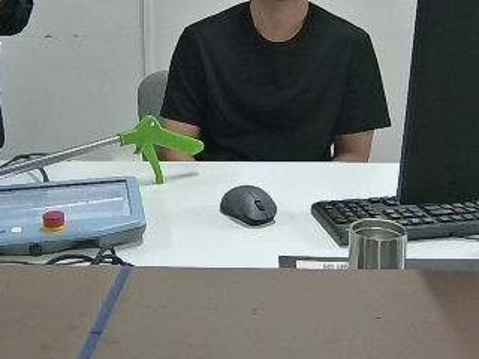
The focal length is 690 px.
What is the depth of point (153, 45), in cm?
255.6
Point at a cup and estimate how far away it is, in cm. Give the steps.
Pixel: (376, 240)
Opposite edges: (349, 243), (406, 243)
Size in pixels = 406 - 349 = 57 px
True size ≈ 5.5 cm
Depth = focal length * true size / size in pixels = 690 * 5.5 / 57 = 66.6 cm
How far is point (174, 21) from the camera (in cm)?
253.9
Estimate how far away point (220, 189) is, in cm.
119.8
